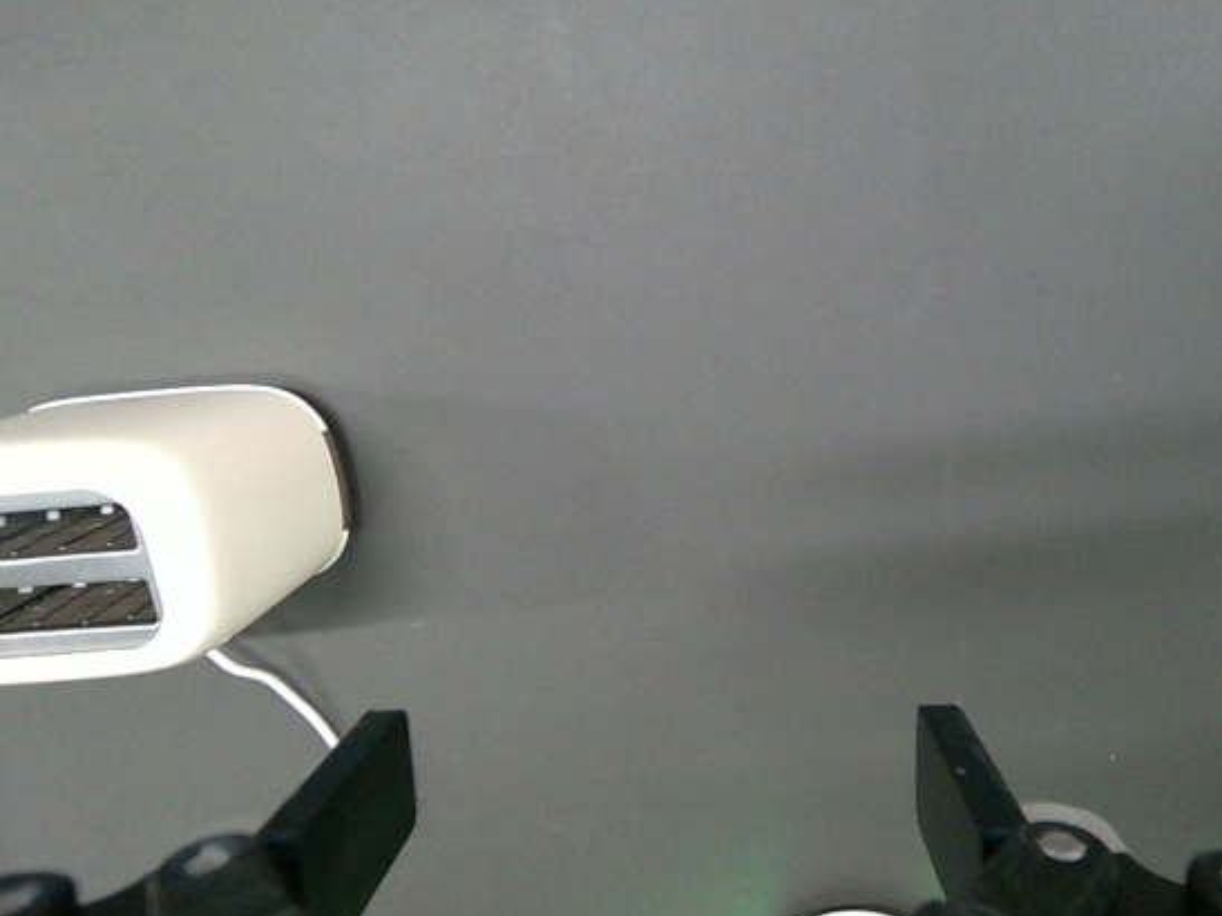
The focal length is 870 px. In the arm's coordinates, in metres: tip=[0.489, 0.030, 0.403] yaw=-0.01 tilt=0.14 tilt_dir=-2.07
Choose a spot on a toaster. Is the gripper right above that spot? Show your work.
Toaster: at (159, 530)
Going straight down, the gripper lands at: (748, 397)
Gap right in the picture ~ -0.296 m
Gap up in the picture ~ -0.039 m
Picture right, in the arm's axes = (cos(yaw), sin(yaw)) = (cos(-0.01), sin(-0.01)) = (1.000, -0.010)
Picture up, in the arm's axes = (-sin(yaw), cos(yaw)) = (0.010, 1.000)
Move = gap right * picture right + gap up * picture up = -0.296 * (1.000, -0.010) + (-0.039) * (0.010, 1.000) = (-0.296, -0.036) m
New position = tip + move = (0.489, 0.030) + (-0.296, -0.036) = (0.193, -0.006) m
Length of the move = sqrt((-0.296)**2 + (-0.036)**2) = 0.298 m
Lined up (within 0.02 m)? 0.298 >= 0.02, so no
